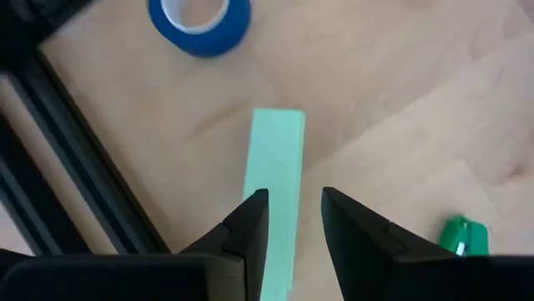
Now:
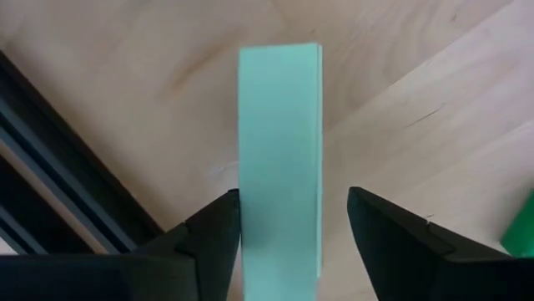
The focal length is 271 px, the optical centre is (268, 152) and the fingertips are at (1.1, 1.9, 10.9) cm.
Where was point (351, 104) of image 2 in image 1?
[321, 154]
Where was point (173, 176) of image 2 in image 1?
[185, 203]
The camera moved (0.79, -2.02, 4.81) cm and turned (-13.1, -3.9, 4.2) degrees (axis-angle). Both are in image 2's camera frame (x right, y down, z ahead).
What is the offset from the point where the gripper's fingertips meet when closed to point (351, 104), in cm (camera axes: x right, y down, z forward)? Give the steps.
In image 1: (321, 154)
Lens distortion: small
Without the rotation = (321, 154) rotated by (13.1, 3.9, -4.2) degrees = (340, 86)
Disparity in y = 86 - 104 = -18 px
Pixels from centre = 86 - 152 = -66 px
Depth = (focal length * move down - pixels from centre * move ahead) / disparity = (271 * (-2.02) - (-66) * 4.81) / (-18) = (-547.42 - (-317.46)) / (-18) = -229.96 / (-18) = 12.8 cm
Right of the camera = (x - centre x) * depth / focal length = (351 - 268) * 12.8 / 271 = 3.9 cm
Down from the camera = (y - centre y) * depth / focal length = (104 - 152) * 12.8 / 271 = -2.3 cm
From the fingertips = (right, down, depth) - fingertips = (3.9, -2.3, 12.8) - (1.1, 1.9, 10.9) = (2.8, -4.2, 1.9) cm
If I closed now, would that point be between the fingertips? no
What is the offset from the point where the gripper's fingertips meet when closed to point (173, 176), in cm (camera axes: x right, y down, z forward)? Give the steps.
In image 1: (185, 203)
Lens distortion: small
Without the rotation = (185, 203) rotated by (13.1, 3.9, -4.2) degrees = (208, 145)
Disparity in x = 208 - 173 = 35 px
Pixels from centre = 208 - 268 = -60 px
Depth = (focal length * move right - pixels from centre * move ahead) / disparity = (271 * 0.79 - (-60) * 4.81) / 35 = (214.09 - (-288.6)) / 35 = 502.69 / 35 = 14.4 cm
Right of the camera = (x - centre x) * depth / focal length = (173 - 268) * 14.4 / 271 = -5.0 cm
Down from the camera = (y - centre y) * depth / focal length = (176 - 152) * 14.4 / 271 = 1.3 cm
From the fingertips = (right, down, depth) - fingertips = (-5.0, 1.3, 14.4) - (1.1, 1.9, 10.9) = (-6.1, -0.6, 3.5) cm
If I closed now, would that point be between the fingertips? no
